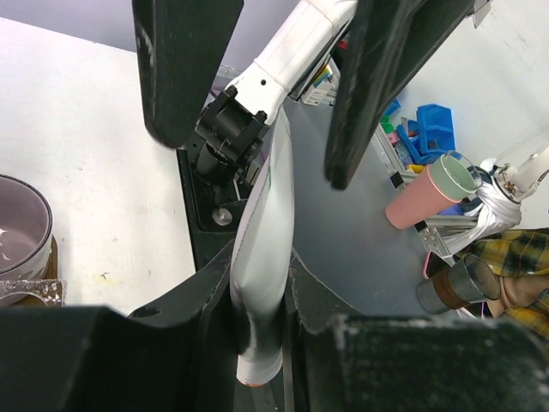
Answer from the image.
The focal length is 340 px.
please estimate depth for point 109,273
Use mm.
It's roughly 378 millimeters from the lens.
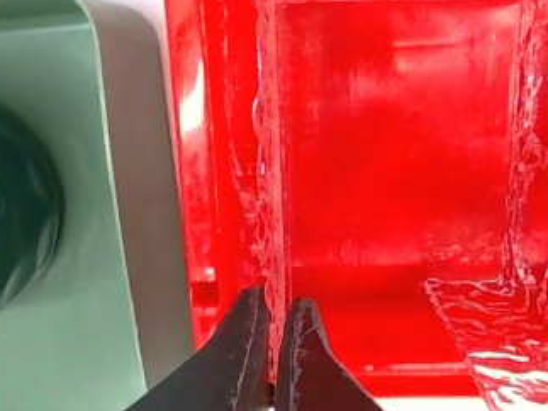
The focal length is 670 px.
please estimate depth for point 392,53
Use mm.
It's roughly 213 millimeters from the lens.
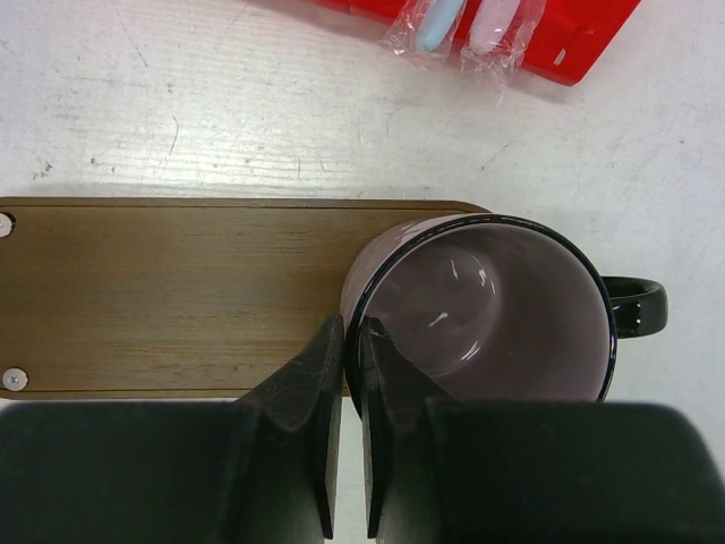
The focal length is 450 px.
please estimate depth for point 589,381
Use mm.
It's roughly 154 millimeters from the lens.
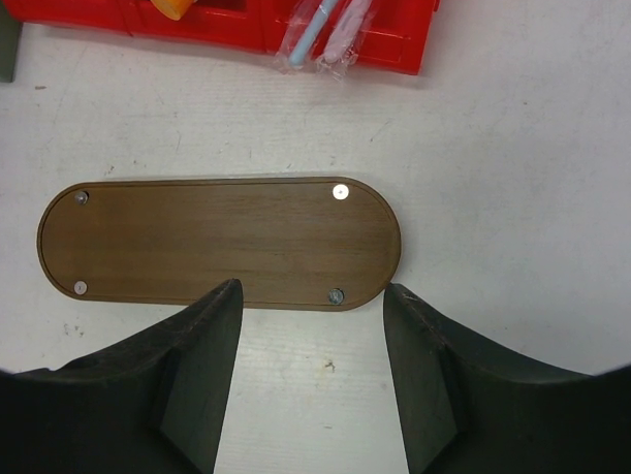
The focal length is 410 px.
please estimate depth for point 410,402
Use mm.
It's roughly 107 millimeters from the lens.
